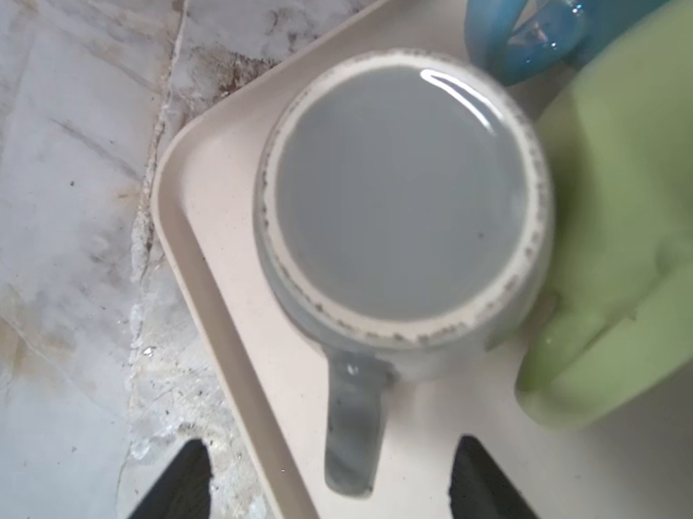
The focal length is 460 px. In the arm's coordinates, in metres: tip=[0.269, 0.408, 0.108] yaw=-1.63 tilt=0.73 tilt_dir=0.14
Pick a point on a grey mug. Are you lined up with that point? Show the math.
Grey mug: pixel (398, 198)
Going straight down, the gripper lands at: (347, 443)
Error right in the image ≈ 0.014 m
Error up in the image ≈ 0.047 m
Image right, in the arm's axes = (cos(yaw), sin(yaw)) = (cos(-1.63), sin(-1.63)) = (-0.059, -0.998)
Image up, in the arm's axes = (-sin(yaw), cos(yaw)) = (0.998, -0.059)
Move = error right × image right + error up × image up = 0.014 × (-0.059, -0.998) + 0.047 × (0.998, -0.059) = (0.046, -0.017) m
Goal = tip + move = (0.269, 0.408) + (0.046, -0.017) = (0.315, 0.391) m
Distance to move = √(0.046² + (-0.017)²) = 0.049 m
Lined up (within 0.02 m)? 0.049 ≥ 0.02, so no
